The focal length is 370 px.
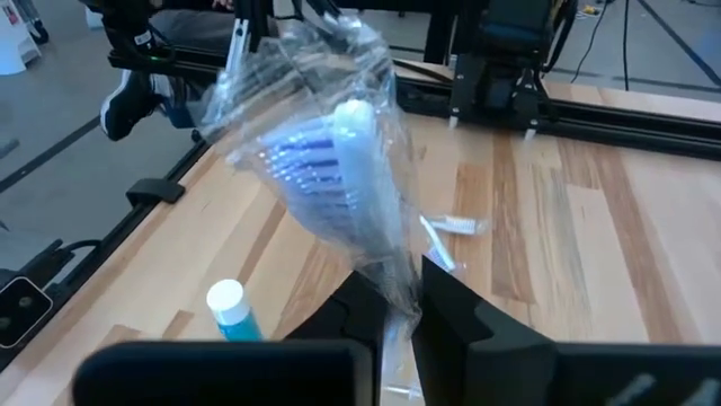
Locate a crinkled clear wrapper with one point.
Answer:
(337,169)

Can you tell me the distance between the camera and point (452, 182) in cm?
44.1

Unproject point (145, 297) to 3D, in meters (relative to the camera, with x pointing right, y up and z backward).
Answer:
(-0.191, -0.083, -0.323)

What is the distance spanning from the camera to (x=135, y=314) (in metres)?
0.311

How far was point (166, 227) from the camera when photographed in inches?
14.97

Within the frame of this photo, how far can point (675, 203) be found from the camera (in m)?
0.426

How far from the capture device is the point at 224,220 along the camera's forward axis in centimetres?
38.9

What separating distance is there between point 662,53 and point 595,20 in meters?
0.696

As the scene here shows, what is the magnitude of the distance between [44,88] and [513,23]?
276.3cm

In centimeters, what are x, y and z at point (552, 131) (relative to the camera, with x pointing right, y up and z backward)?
(27.0, 10.2, -51.3)

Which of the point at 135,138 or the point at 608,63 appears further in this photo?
the point at 608,63

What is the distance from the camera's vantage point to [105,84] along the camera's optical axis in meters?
2.238

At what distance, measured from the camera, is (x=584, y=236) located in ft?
1.270

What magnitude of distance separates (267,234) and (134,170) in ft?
5.339

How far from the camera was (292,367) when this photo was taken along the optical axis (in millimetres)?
36

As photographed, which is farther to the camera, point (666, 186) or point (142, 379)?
point (666, 186)

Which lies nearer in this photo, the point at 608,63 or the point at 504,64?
the point at 504,64

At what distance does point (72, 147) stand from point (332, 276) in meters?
2.050
